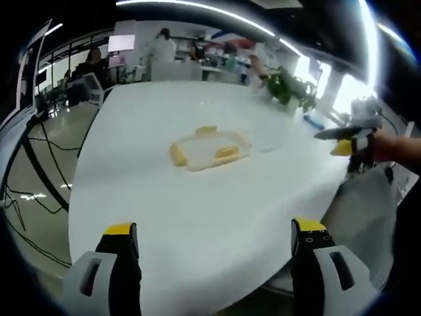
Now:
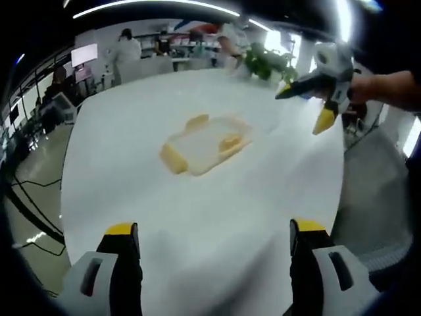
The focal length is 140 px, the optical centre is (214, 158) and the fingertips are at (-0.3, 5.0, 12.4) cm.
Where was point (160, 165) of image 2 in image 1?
[165, 157]
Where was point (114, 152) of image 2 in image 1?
[130, 139]
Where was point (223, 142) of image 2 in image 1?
[220, 150]
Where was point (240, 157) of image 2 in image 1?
[234, 166]
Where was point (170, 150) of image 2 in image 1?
[176, 148]
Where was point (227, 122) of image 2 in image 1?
[231, 136]
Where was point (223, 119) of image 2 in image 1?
[230, 133]
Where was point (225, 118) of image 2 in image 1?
[232, 133]
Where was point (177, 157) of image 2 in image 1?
[181, 155]
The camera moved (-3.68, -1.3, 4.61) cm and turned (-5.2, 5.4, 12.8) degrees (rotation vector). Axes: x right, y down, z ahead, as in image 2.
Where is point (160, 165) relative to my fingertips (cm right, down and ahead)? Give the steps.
Match in image 1: (165, 157)
Lens distortion: too large to triangulate
Estimated depth ≈ 22.5 cm
Right of the camera ≈ -9.2 cm
Down from the camera ≈ 1.3 cm
From the fingertips = (right, down, depth) - fingertips = (-9.2, 1.3, 22.5) - (-0.3, 5.0, 12.4) = (-8.9, -3.7, 10.1) cm
Is that point where the fingertips would close? no
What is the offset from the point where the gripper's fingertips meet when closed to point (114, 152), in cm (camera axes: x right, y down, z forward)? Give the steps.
Match in image 1: (130, 139)
Lens distortion: too large to triangulate
Estimated depth ≈ 23.8 cm
Right of the camera ≈ -21.1 cm
Down from the camera ≈ -1.2 cm
From the fingertips = (right, down, depth) - fingertips = (-21.1, -1.2, 23.8) - (-0.3, 5.0, 12.4) = (-20.8, -6.2, 11.4) cm
Is that point where the fingertips would close? no
